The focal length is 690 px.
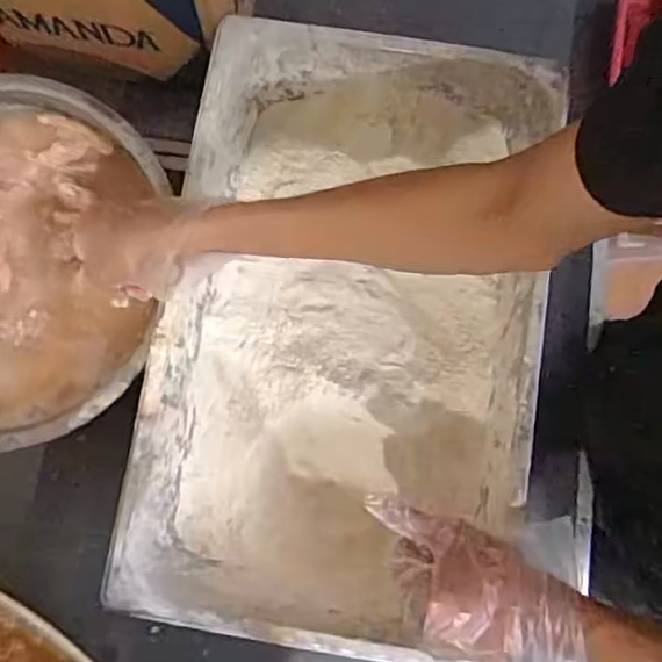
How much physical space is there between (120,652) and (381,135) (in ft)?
1.867

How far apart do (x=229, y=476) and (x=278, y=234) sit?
299mm

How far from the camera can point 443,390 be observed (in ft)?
2.210

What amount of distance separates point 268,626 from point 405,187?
14.25 inches

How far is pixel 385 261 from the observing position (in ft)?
1.663

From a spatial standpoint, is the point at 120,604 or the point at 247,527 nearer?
the point at 120,604

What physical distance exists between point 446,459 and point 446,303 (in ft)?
0.512

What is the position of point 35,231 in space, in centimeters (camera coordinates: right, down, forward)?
(-27.6, -9.3, 63.5)

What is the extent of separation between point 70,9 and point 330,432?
1.567ft

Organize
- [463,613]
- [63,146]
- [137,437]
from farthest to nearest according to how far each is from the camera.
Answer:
[63,146], [137,437], [463,613]

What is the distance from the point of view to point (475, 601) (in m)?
0.516

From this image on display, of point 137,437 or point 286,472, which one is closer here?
point 137,437

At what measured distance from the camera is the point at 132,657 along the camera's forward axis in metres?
0.693

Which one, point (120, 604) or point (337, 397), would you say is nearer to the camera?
point (120, 604)

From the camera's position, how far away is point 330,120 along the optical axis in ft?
2.287

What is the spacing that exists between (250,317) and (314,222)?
0.762ft

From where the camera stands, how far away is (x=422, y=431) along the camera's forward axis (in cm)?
67.7

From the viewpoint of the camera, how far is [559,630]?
510mm

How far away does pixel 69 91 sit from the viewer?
633mm

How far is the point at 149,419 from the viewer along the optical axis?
58.4 centimetres

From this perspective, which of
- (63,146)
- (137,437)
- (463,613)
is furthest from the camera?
(63,146)

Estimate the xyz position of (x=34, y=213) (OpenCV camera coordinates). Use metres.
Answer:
(-0.279, -0.111, 0.637)

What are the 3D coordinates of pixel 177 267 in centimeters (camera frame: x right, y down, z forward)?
(-11.9, -4.9, 52.7)
